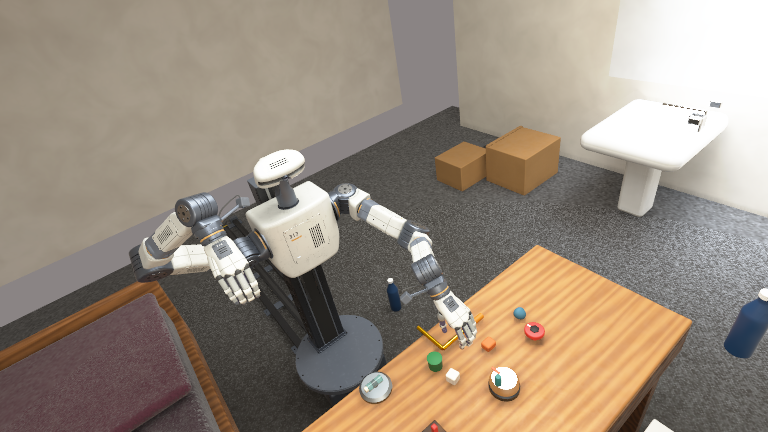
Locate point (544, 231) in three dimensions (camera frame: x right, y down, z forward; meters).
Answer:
(1.160, 0.112, 2.933)

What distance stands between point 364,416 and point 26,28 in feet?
12.198

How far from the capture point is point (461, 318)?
3.696 feet

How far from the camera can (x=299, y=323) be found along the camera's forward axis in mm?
2575

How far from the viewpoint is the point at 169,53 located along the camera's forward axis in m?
3.620

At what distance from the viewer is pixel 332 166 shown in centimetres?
431.4

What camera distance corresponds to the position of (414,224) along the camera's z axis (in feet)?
4.741

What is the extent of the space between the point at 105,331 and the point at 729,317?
3206 mm

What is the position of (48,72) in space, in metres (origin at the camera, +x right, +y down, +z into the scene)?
(-2.627, -1.124, 3.178)

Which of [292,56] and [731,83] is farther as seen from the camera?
[292,56]

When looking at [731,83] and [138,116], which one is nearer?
[731,83]

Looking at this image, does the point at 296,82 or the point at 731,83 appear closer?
the point at 731,83

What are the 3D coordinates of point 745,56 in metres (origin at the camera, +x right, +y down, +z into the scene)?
(2.128, -0.939, 2.390)

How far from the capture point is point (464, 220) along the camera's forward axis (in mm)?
3191

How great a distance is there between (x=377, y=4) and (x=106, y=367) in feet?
14.391

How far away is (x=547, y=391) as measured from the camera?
123.9 centimetres

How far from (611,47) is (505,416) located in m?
2.836

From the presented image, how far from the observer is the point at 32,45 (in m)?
3.066

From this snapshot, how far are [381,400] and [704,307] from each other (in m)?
1.992

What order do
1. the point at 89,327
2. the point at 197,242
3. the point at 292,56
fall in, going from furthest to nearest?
the point at 292,56
the point at 197,242
the point at 89,327

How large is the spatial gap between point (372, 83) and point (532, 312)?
13.583ft

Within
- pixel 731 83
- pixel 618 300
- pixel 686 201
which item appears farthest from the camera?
pixel 686 201

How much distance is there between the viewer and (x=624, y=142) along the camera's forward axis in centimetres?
245.4
